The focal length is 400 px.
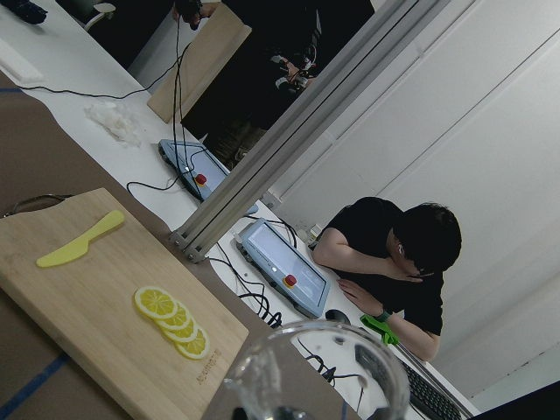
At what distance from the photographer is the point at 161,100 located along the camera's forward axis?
1.271 metres

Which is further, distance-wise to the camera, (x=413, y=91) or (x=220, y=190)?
(x=413, y=91)

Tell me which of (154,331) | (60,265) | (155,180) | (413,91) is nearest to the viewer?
(60,265)

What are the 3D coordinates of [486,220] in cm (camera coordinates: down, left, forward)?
(6.9, -124.6, 246.0)

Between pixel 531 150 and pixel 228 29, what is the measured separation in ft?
6.379

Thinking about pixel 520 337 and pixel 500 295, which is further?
pixel 500 295

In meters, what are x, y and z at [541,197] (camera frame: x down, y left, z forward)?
(-0.066, -1.522, 2.362)

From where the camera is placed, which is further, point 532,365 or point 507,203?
point 507,203

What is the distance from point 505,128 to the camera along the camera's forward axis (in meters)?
2.294

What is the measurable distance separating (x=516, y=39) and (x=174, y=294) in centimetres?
235.6

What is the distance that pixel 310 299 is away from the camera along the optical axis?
1.068m

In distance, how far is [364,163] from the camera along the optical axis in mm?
2504

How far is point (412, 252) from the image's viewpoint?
1182 millimetres

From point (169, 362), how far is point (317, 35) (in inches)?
39.17

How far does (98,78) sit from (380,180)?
1774 millimetres

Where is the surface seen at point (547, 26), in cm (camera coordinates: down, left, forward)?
(-95.8, -140.1, 211.5)

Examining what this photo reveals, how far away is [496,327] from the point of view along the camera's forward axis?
225.8 cm

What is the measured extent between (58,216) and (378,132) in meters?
2.149

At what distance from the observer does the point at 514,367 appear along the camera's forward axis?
2009 millimetres

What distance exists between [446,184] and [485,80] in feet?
2.020

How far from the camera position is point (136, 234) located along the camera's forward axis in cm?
61.6

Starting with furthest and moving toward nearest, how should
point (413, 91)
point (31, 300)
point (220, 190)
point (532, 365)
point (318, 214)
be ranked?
point (318, 214)
point (413, 91)
point (532, 365)
point (220, 190)
point (31, 300)

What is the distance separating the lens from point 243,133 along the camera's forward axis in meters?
1.651
